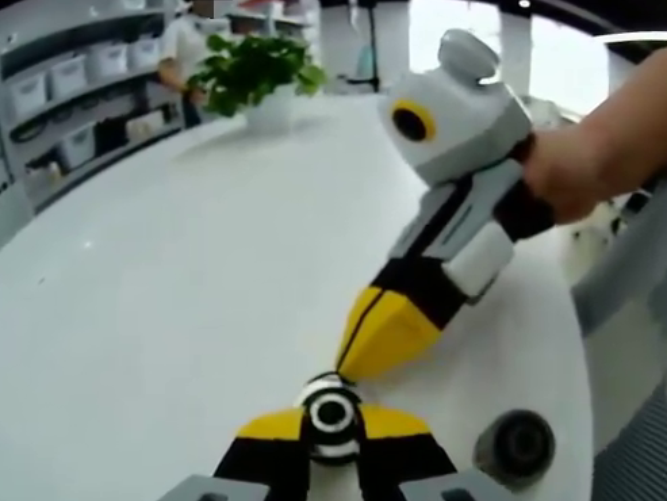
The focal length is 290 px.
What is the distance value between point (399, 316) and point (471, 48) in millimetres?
137

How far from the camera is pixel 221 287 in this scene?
0.720 feet

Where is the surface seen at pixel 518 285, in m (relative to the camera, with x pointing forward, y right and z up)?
(0.202, 0.154, -0.025)

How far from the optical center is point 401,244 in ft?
0.549

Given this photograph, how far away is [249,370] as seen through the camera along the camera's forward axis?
15.7cm

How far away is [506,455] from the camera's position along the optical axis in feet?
0.282

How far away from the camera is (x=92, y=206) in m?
0.447

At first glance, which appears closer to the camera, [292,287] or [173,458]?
[173,458]

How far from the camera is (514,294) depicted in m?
0.194

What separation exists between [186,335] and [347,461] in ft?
0.459

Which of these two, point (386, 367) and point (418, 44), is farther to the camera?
point (418, 44)

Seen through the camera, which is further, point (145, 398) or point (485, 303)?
point (485, 303)

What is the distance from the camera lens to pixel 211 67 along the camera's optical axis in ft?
1.895

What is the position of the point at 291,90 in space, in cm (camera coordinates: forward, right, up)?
(67.5, -10.8, 42.9)

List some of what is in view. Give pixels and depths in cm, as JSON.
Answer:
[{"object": "wheel", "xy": [330, 415], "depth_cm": 10.5}]

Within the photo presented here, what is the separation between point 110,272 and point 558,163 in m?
0.402

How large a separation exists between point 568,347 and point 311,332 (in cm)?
18.8

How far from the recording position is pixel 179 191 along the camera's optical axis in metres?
0.417
